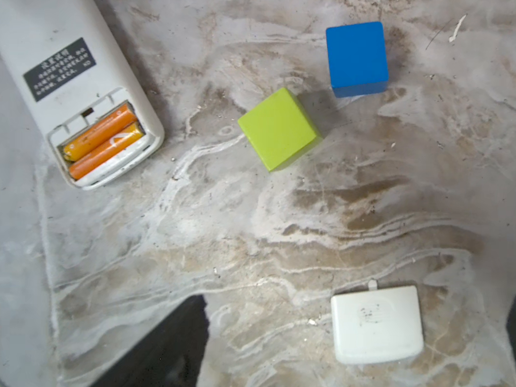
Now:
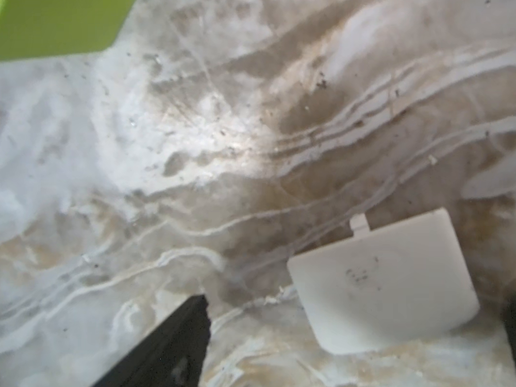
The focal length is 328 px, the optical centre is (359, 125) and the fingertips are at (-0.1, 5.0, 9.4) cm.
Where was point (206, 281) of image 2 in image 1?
[279, 301]
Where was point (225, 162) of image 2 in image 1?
[316, 235]
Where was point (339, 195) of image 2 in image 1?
[366, 267]
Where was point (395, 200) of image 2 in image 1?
[392, 277]
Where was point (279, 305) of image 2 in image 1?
[315, 326]
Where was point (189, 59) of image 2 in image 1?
[317, 184]
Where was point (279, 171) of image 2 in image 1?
[340, 247]
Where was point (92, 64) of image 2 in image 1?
[271, 173]
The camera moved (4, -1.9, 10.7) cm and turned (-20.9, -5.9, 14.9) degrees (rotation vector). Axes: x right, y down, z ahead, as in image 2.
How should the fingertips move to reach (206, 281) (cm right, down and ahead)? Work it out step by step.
Match in image 1: (279, 301)
Lens distortion: small
With the camera's turn undone = (279, 301) rotated by (20.9, 5.9, -14.9) degrees = (348, 175)
Shift in x = 348 - 206 = 142 px
Pixels from centre = 348 - 359 = -11 px
Depth = (focal length * move right - pixels from centre * move ahead) / shift = (328 * 4 - (-11) * 10.7) / 142 = (1312 - (-117.7)) / 142 = 1429.7 / 142 = 10.1 cm
Right of the camera: about -4.7 cm
Down from the camera: about 4.5 cm
Offset = (right, down, depth) - fingertips = (-4.7, 4.5, 10.1) - (-0.1, 5.0, 9.4) = (-4.6, -0.5, 0.7) cm
Is that point where the fingertips would close? maybe
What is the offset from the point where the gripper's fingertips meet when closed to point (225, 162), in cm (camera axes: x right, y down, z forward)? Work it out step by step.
Match in image 1: (316, 235)
Lens distortion: small
With the camera's turn undone = (316, 235) rotated by (20.9, 5.9, -14.9) degrees = (364, 115)
Shift in x = 364 - 225 = 139 px
Pixels from centre = 364 - 359 = 5 px
Depth = (focal length * move right - pixels from centre * move ahead) / shift = (328 * 4 - 5 * 10.7) / 139 = (1312 - 53.5) / 139 = 1258.5 / 139 = 9.1 cm
Right of the camera = (x - centre x) * depth / focal length = (225 - 359) * 9.1 / 328 = -3.7 cm
Down from the camera = (y - centre y) * depth / focal length = (162 - 125) * 9.1 / 328 = 1.0 cm
Offset = (right, down, depth) - fingertips = (-3.7, 1.0, 9.1) - (-0.1, 5.0, 9.4) = (-3.6, -4.0, -0.3) cm
Is that point where the fingertips would close? no
